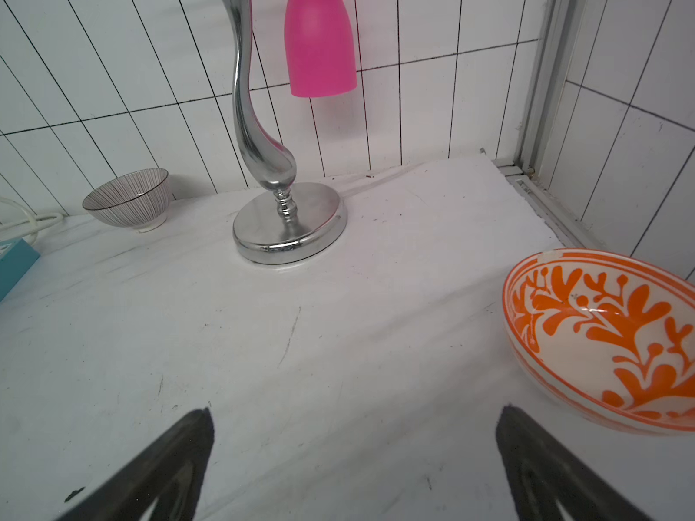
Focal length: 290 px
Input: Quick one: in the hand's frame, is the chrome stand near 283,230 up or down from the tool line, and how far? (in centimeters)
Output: 4.1 cm down.
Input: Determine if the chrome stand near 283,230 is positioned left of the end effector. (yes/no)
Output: Yes.
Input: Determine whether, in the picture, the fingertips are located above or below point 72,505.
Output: Above.
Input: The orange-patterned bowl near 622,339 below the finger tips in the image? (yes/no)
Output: No.
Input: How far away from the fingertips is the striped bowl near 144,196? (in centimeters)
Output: 42.6 cm.
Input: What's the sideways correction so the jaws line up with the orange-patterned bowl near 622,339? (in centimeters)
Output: 18.7 cm to the right.
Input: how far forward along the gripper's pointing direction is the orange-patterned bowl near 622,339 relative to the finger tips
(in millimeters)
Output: 97 mm.
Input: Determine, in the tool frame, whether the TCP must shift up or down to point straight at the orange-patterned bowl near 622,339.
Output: Down.
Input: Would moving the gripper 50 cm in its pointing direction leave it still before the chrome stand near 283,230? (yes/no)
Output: No.
